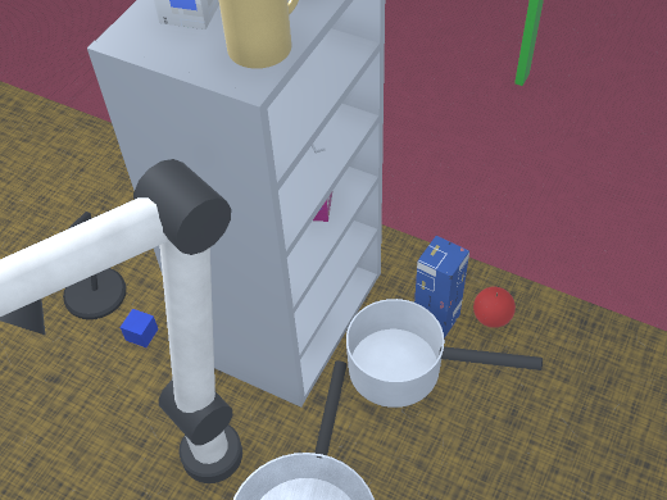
- Distance between the box at (441,281) and the mug at (258,17) please
- 2.2 ft
- Compare the depth of the box at (441,281) and the mug at (258,17); which is closer to the camera?
- the mug
- Q: distance between point (75,399) and point (3,248)?
- 1.3 ft
- Give the depth of point (159,136) relative to the camera.
- 3.6 ft
- How far does point (3,248) lie from the point of view of this shot?
- 5.8 ft
